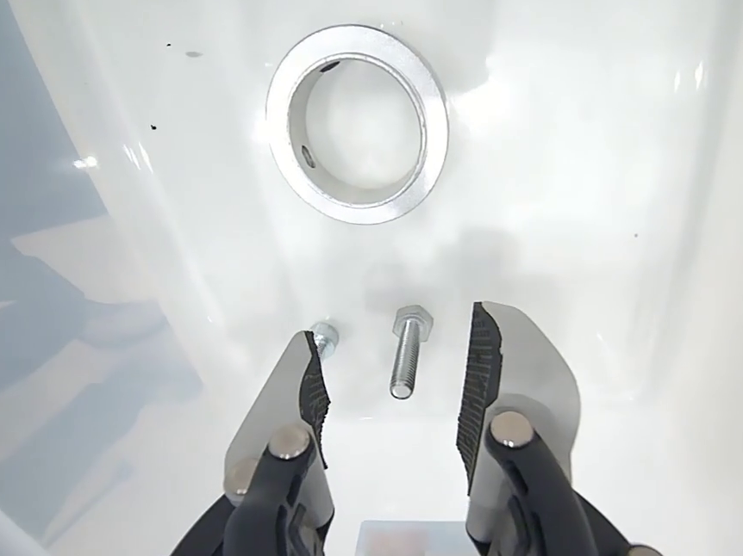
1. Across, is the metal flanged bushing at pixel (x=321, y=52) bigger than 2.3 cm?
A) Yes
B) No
A) Yes
